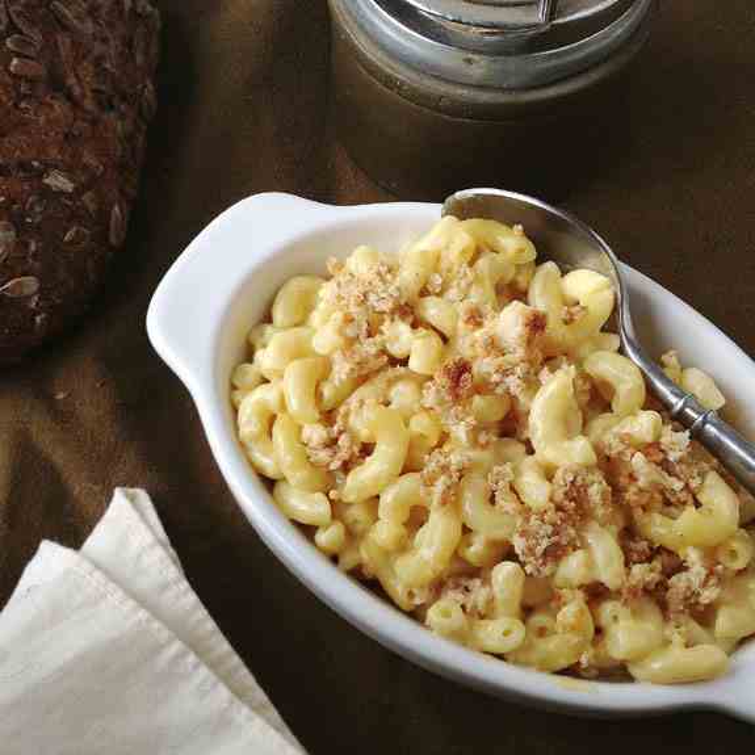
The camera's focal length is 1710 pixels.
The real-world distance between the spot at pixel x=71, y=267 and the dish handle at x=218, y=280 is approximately 6.6 centimeters.
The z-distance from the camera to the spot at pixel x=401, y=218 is 45.4 centimeters.
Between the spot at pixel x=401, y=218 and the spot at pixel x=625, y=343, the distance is 6.8 centimeters.
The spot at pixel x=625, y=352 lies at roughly 43.6 centimeters from the camera.
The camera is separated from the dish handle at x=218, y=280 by 44.0 centimeters.
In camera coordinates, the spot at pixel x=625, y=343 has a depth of 43.6 centimeters.
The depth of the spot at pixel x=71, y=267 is 48.7 centimeters.
